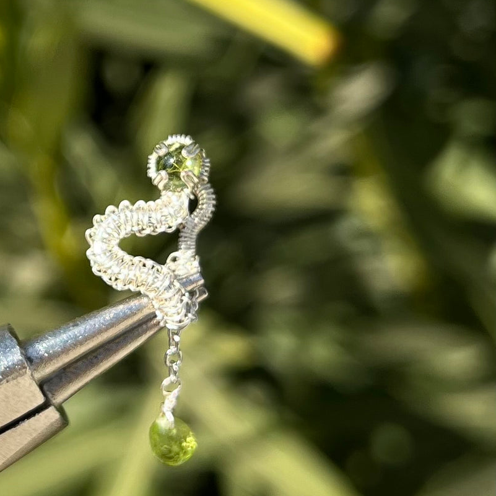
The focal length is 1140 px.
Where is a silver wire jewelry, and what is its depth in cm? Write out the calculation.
Pixel: (154, 276)
Endpoints: (161, 142), (167, 462)
Apparent size = sqrt((167 - 161)^2 + (462 - 142)^2) = 320 px
Real size: about 2.7 cm
Distance = focal length * real size / apparent size = 1140 * 2.7 / 320 = 9.6 cm
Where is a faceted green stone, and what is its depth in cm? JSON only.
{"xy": [171, 440], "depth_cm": 10.1}
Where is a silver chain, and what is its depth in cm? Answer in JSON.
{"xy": [172, 374], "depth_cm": 10.0}
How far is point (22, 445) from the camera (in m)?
0.09
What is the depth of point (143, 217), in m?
0.10
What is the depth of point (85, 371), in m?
0.09
